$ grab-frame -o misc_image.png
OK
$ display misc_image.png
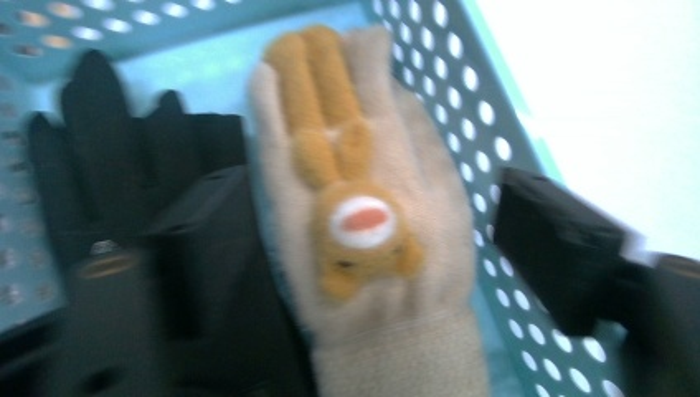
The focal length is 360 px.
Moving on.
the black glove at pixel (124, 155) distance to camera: 15.8 cm
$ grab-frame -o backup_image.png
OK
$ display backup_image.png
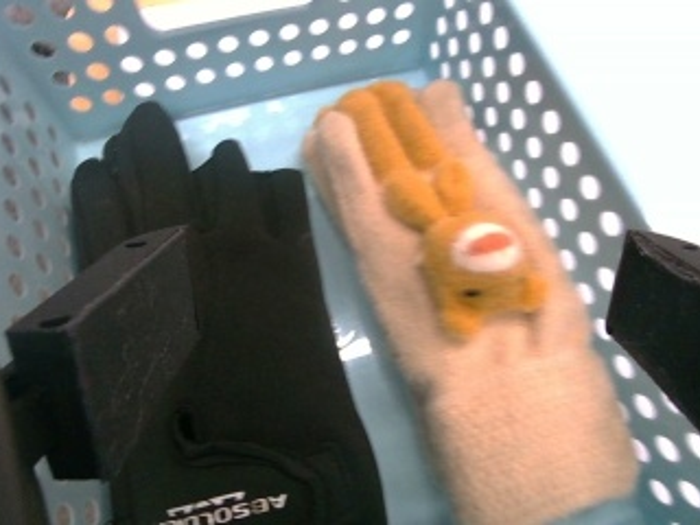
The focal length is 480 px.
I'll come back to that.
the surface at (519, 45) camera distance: 18.4 cm
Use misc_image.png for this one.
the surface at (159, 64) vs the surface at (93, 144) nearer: The surface at (93, 144)
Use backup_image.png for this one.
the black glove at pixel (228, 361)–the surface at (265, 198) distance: 7.0 cm
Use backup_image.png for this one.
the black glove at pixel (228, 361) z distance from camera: 16.8 cm
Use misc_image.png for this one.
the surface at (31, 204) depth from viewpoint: 16.4 cm
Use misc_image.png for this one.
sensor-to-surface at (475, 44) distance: 13.1 cm
